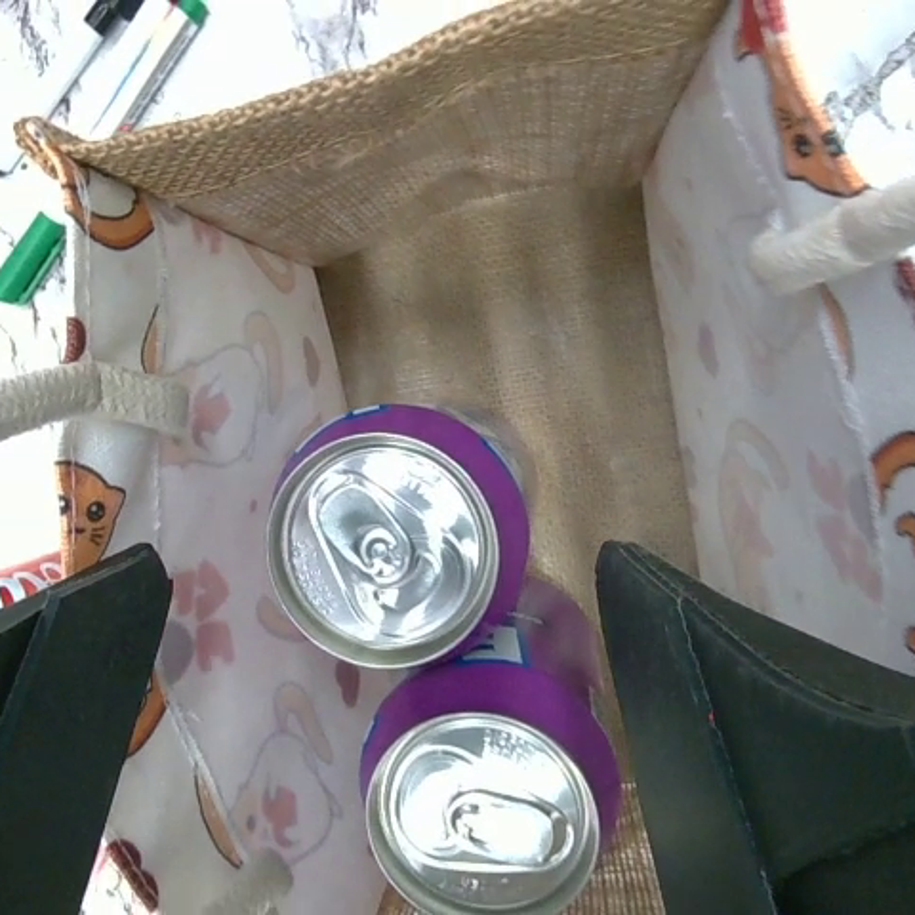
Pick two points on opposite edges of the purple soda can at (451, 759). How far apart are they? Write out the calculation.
Actual size: about 5.9 cm
Opposite edges: (360, 774), (605, 735)
Apparent size = sqrt((605 - 360)^2 + (774 - 735)^2) = 248 px
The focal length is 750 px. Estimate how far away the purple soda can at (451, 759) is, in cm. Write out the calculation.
Depth = focal length * actual size / apparent size = 750 * 5.9 / 248 = 17.8 cm
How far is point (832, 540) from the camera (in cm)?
16.7
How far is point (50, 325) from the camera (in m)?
0.305
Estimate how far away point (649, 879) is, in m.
0.199
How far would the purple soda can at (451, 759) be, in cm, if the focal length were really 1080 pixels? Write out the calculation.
Depth = focal length * actual size / apparent size = 1080 * 5.9 / 248 = 25.7 cm
